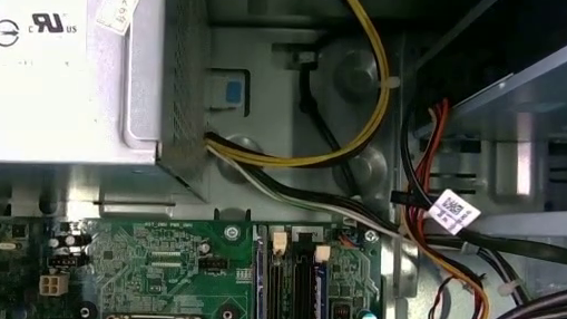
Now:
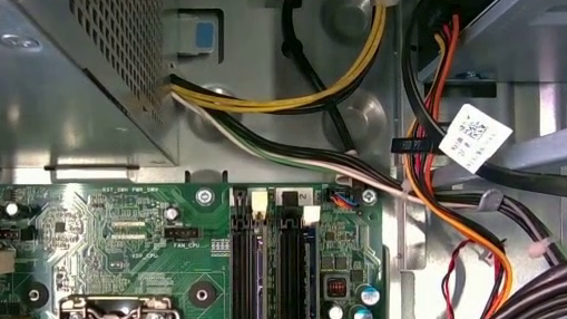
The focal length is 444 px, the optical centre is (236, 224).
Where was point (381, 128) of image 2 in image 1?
[382, 177]
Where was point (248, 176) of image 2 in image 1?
[268, 215]
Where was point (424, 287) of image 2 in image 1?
[415, 311]
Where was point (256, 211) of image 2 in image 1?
[277, 248]
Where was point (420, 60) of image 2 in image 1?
[417, 120]
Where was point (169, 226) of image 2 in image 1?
[201, 257]
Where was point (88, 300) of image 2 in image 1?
[131, 318]
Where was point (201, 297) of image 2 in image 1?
[226, 317]
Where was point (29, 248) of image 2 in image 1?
[81, 272]
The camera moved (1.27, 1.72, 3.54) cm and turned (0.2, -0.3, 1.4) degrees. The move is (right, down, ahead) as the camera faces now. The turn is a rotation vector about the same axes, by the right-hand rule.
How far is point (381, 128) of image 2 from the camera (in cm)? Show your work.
Same point in image 1: (382, 177)
Lens distortion: small
Corrected for the turn = (382, 177) rotated by (-0.2, 0.3, -1.4) degrees = (383, 175)
Parallax in y = 175 - 128 = 47 px
Pixels from centre = 175 - 224 = -49 px
Depth = (focal length * move down - pixels from centre * move ahead) / parallax = (444 * 1.72 - (-49) * 3.54) / 47 = (763.68 - (-173.46)) / 47 = 937.14 / 47 = 19.9 cm
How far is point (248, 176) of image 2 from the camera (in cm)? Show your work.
Same point in image 1: (268, 215)
Lens distortion: small
Corrected for the turn = (268, 215) rotated by (-0.2, 0.3, -1.4) degrees = (270, 216)
Parallax in y = 216 - 176 = 40 px
Pixels from centre = 216 - 224 = -8 px
Depth = (focal length * move down - pixels from centre * move ahead) / parallax = (444 * 1.72 - (-8) * 3.54) / 40 = (763.68 - (-28.32)) / 40 = 792 / 40 = 19.8 cm
